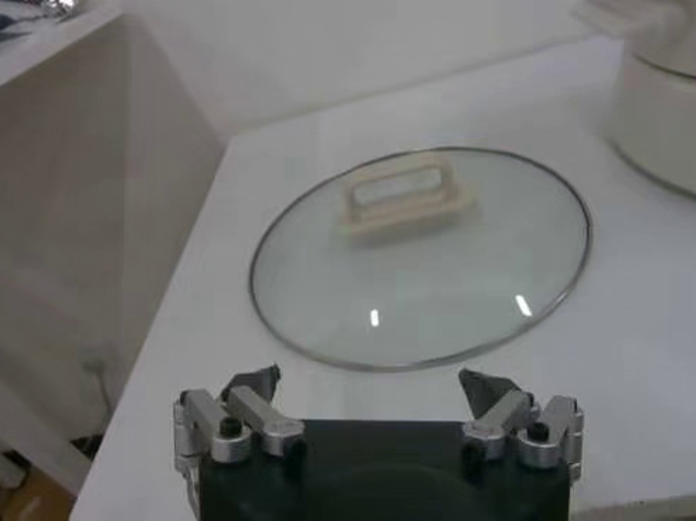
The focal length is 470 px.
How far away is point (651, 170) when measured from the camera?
360mm

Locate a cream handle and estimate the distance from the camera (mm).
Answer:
(406, 198), 381 mm

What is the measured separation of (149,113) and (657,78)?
637mm

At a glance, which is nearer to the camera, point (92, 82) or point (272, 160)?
point (272, 160)

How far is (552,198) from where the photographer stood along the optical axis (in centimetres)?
38.0

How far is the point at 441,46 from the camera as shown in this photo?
0.634 meters

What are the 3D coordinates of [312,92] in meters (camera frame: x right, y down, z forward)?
(-0.051, -0.242, 0.674)

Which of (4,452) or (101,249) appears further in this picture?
(4,452)

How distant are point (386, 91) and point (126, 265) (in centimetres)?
56.5

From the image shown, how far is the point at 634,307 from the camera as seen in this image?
28.6 cm

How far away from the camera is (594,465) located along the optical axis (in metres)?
0.224

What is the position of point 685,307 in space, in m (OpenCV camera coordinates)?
(0.203, 0.029, 0.275)

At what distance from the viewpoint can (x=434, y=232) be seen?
389mm

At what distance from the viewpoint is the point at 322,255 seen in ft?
1.337

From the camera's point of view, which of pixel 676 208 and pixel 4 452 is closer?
pixel 676 208

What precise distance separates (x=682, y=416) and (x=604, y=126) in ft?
1.024

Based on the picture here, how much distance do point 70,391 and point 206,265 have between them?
89.0cm

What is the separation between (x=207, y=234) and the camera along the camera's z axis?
495mm
